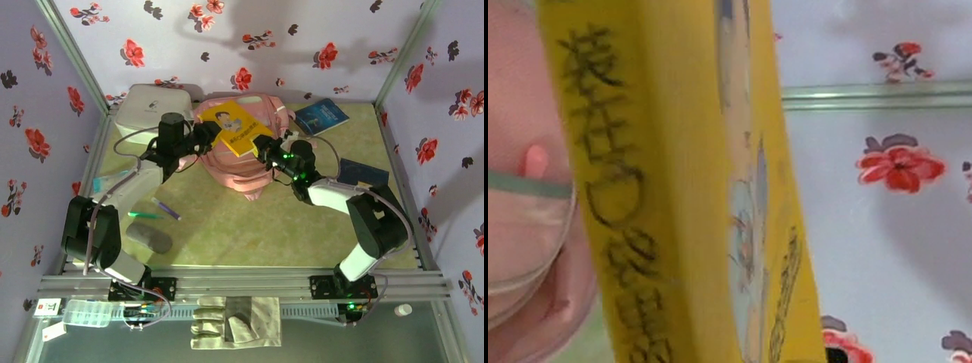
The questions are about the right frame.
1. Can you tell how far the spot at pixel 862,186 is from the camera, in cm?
79 cm
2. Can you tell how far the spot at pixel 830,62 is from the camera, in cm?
75 cm
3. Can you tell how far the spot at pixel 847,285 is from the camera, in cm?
76 cm
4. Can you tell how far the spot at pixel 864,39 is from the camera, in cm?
68 cm
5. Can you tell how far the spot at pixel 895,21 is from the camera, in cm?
63 cm
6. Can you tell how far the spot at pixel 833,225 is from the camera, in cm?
79 cm
